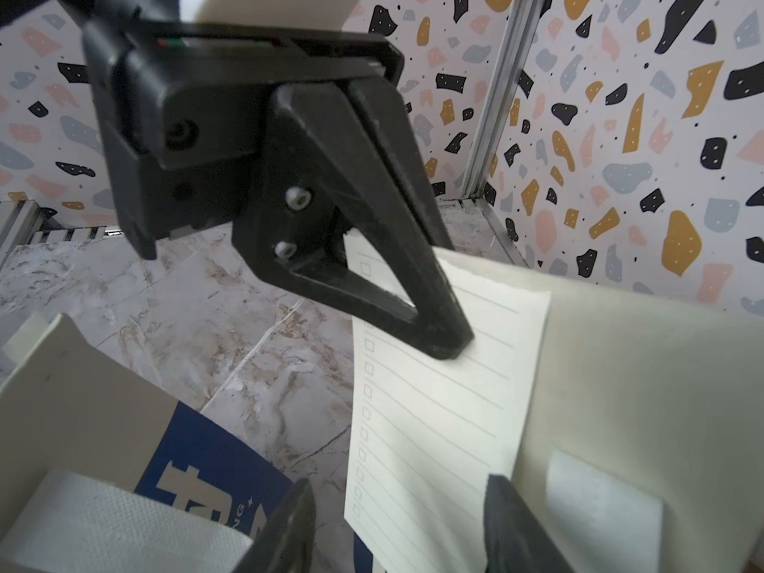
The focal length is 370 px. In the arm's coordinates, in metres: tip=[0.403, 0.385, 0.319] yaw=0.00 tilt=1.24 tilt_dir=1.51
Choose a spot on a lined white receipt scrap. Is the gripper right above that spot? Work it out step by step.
Lined white receipt scrap: pixel (440, 415)
Where the gripper would land: (369, 569)
Offset right in the picture: about 0.013 m
Offset up in the picture: about 0.025 m
Picture right, in the arm's axes = (cos(yaw), sin(yaw)) = (cos(0.00), sin(0.00)) = (1.000, 0.000)
Picture up, in the arm's axes = (-sin(yaw), cos(yaw)) = (0.000, 1.000)
Move = offset right * picture right + offset up * picture up = 0.013 * (1.000, 0.000) + 0.025 * (0.000, 1.000) = (0.013, 0.025) m
New position = tip + move = (0.403, 0.385) + (0.013, 0.025) = (0.416, 0.410) m
Length of the move = sqrt(0.013^2 + 0.025^2) = 0.028 m
Lined up (within 0.02 m)? 0.028 >= 0.02, so no
